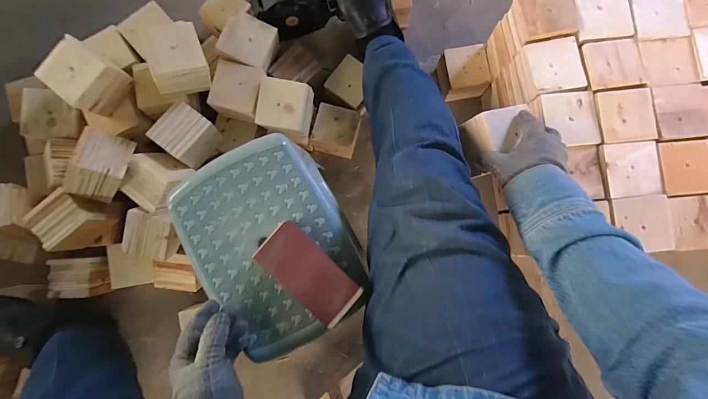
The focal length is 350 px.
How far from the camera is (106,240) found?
2.513ft

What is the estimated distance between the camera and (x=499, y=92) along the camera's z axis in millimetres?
733

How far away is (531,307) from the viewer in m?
0.432

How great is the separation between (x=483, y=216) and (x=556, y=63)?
0.361 meters

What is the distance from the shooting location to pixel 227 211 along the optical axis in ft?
1.727

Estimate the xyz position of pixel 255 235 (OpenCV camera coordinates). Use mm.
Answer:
(-148, 54, 521)

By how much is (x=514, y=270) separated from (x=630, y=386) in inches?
6.36

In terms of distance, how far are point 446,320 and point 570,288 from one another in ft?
0.479

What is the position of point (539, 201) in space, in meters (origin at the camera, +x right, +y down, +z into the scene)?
(0.235, 0.003, 0.437)

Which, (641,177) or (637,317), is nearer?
(637,317)

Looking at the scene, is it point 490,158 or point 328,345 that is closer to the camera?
point 490,158

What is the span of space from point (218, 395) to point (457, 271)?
30.9cm

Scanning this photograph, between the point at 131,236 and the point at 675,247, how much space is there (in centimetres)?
97.0

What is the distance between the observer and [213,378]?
15.48 inches

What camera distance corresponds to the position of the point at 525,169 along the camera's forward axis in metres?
0.465

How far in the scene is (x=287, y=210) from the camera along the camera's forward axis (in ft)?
1.706

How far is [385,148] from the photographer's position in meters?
0.549

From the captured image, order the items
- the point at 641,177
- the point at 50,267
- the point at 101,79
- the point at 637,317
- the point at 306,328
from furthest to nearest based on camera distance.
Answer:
1. the point at 50,267
2. the point at 101,79
3. the point at 641,177
4. the point at 306,328
5. the point at 637,317

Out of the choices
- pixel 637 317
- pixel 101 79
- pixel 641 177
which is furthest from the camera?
pixel 101 79

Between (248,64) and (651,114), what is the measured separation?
743 millimetres

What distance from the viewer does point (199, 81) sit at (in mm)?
667

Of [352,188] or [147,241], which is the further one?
[352,188]

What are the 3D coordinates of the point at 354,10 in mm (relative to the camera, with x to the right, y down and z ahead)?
(2, -382, 701)
